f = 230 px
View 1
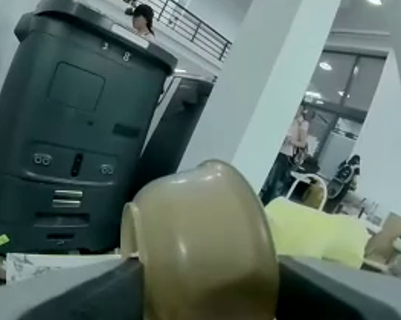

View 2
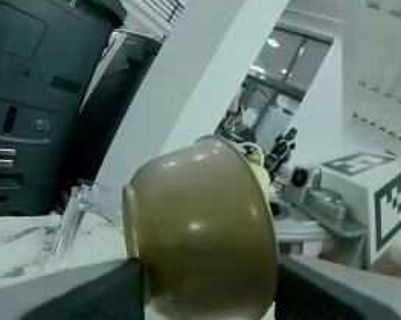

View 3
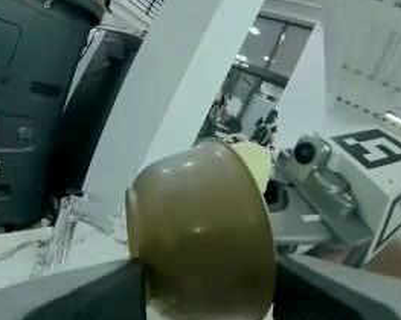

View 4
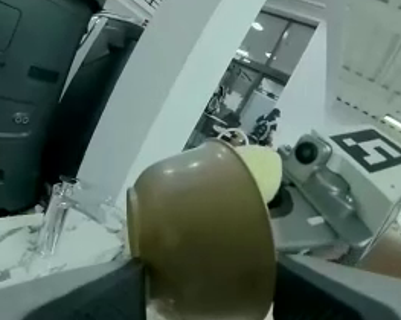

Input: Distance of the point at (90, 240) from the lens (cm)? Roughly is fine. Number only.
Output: 50
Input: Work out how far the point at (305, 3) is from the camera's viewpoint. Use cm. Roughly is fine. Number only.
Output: 460
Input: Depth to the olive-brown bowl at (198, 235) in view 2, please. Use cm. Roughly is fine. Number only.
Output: 8
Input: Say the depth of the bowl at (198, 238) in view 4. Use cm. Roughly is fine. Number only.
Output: 8
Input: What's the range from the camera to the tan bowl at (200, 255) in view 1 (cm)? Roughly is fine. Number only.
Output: 8
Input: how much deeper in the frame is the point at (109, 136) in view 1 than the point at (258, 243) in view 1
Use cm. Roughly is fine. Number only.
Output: 71
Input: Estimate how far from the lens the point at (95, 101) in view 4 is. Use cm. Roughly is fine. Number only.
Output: 101
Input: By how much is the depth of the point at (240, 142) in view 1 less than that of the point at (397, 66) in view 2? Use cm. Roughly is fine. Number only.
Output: 162
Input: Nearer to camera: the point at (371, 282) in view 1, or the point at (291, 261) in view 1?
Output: point at (371, 282) in view 1
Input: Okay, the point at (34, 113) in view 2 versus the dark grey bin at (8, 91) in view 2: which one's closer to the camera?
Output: dark grey bin at (8, 91) in view 2
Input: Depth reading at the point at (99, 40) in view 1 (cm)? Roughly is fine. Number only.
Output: 64
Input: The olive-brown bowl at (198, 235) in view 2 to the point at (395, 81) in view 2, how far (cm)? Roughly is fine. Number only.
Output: 401
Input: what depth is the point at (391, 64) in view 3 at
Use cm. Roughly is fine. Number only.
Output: 252
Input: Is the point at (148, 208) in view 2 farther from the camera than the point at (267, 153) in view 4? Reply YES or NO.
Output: NO
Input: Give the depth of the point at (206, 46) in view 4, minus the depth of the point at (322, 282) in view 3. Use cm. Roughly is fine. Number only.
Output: 58
